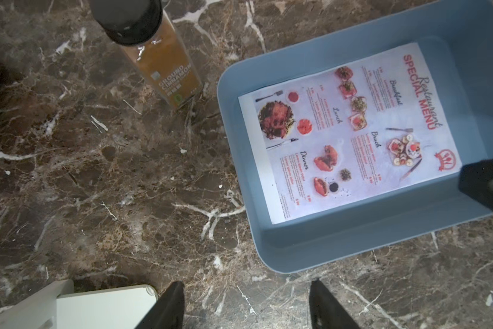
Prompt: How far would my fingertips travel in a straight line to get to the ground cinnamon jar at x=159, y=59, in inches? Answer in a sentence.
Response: The separation between the fingertips and the ground cinnamon jar at x=159, y=59 measures 6.5 inches.

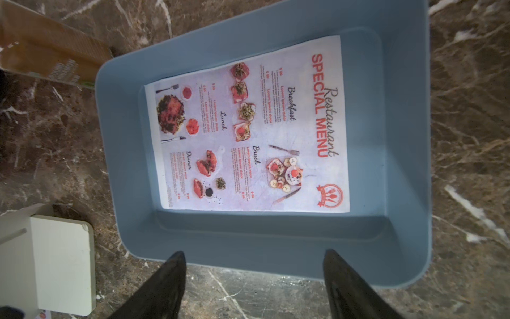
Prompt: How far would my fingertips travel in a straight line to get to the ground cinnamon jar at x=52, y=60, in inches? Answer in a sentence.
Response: The separation between the fingertips and the ground cinnamon jar at x=52, y=60 measures 9.5 inches.

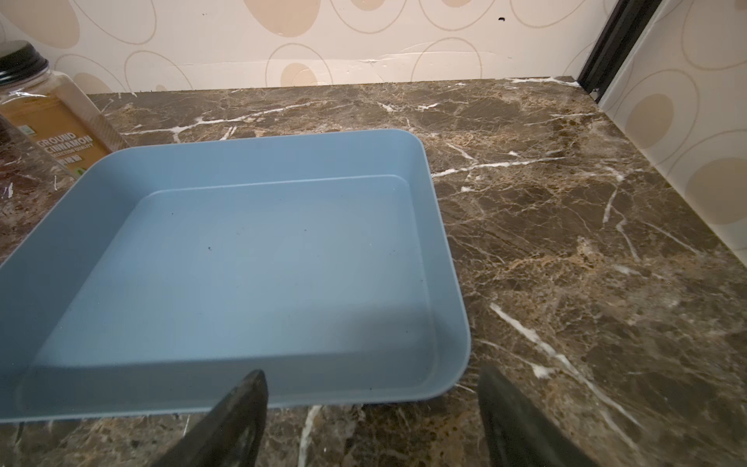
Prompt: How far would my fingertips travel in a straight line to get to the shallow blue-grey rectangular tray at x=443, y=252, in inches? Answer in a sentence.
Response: The separation between the fingertips and the shallow blue-grey rectangular tray at x=443, y=252 measures 3.1 inches.

